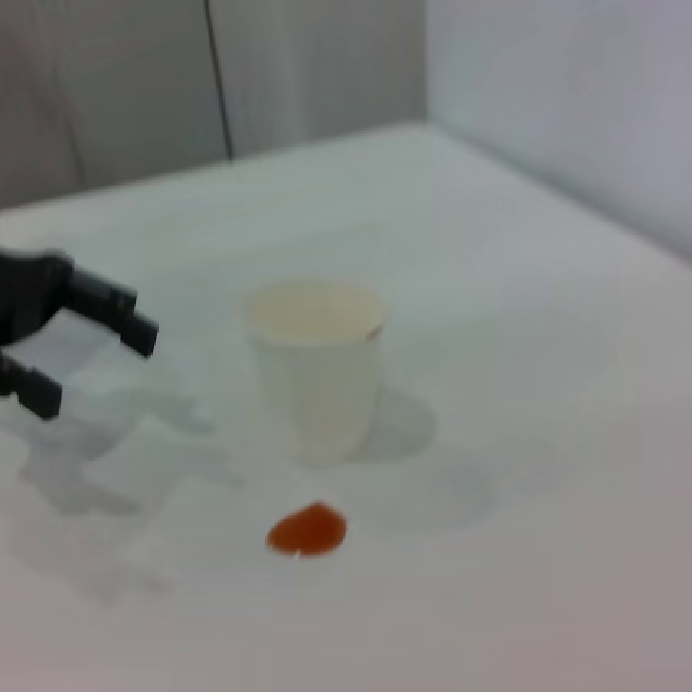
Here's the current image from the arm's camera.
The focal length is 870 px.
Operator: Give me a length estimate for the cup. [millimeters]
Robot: Estimated 99 mm.
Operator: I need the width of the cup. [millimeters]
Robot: About 60 mm across.
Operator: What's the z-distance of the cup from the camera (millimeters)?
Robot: I'd estimate 427 mm.
